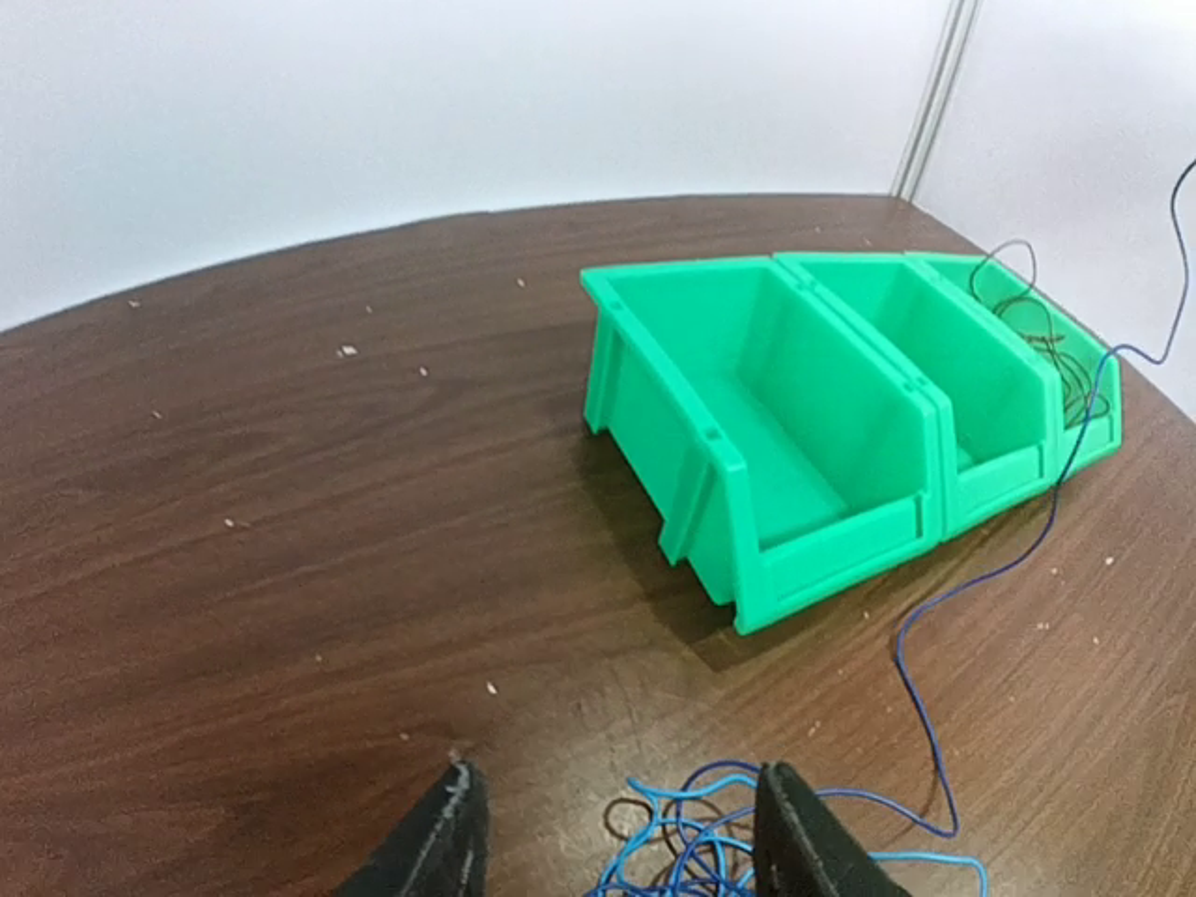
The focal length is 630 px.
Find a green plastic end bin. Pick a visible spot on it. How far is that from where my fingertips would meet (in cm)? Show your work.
Where the fingertips would meet: pixel (620, 792), depth ≈ 9.3 cm
Green plastic end bin: pixel (782, 449), depth ≈ 34.3 cm
Forward = object depth - fingertip depth = 34.3 - 9.3 = 25.0 cm
Right of the fingertips ≈ 9.3 cm
Down from the fingertips ≈ -6.3 cm
Straight-line distance = √(forward² + right² + down²) = √(25.0² + 9.3² + (-6.3)²) = 27.4 cm
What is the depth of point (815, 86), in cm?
62.0
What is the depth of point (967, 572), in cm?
30.0
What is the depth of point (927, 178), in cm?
76.8
